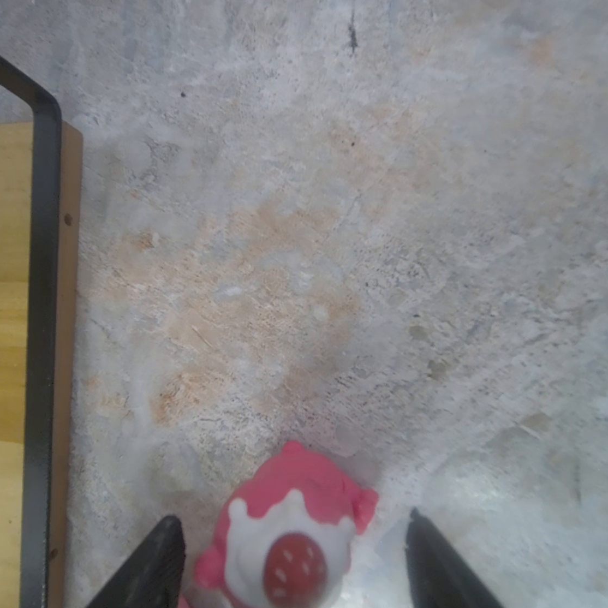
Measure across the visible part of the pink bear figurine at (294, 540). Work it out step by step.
Real span ≈ 3.1 cm
Opposite edges: (224, 505), (348, 568)
Span in pixels = √((348 − 224)² + (568 − 505)²) = 139 px
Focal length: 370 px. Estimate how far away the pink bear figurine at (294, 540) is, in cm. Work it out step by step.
Distance = focal length × real span ÷ span in pixels = 370 × 3.1 ÷ 139 = 8.3 cm
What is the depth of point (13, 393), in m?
0.147
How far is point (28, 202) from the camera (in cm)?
14.7
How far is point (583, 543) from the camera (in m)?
0.117
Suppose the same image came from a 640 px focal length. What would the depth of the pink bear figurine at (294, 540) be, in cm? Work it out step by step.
Distance = focal length × real span ÷ span in pixels = 640 × 3.1 ÷ 139 = 14.3 cm
